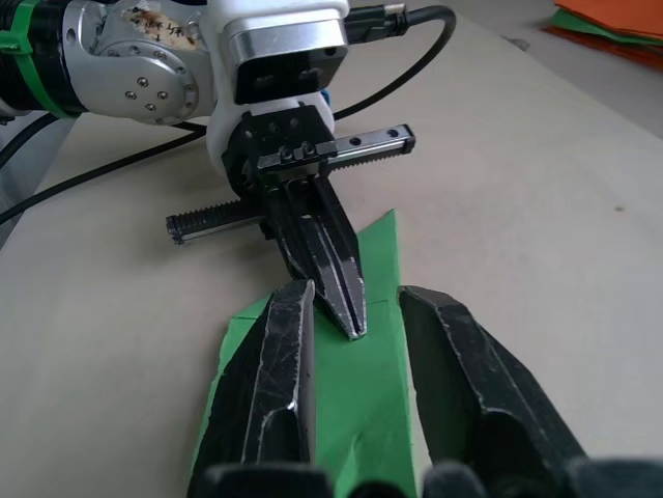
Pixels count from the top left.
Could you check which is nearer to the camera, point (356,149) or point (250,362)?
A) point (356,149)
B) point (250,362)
B

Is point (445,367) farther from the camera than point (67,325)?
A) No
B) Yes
A

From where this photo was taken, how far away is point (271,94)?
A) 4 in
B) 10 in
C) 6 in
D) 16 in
C

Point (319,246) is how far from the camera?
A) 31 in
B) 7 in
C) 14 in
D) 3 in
B

